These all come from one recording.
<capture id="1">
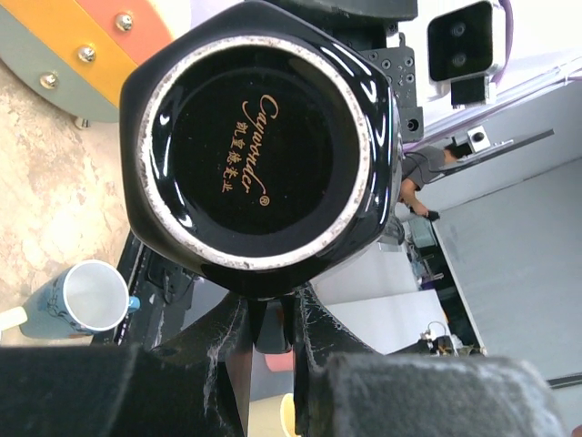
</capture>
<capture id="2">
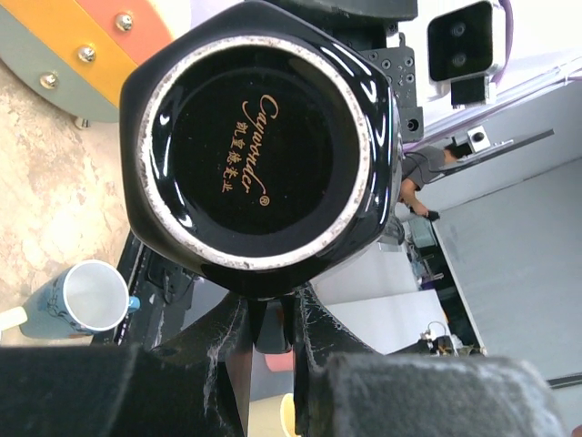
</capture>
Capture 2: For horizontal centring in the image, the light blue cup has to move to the right.
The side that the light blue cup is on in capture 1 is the left.
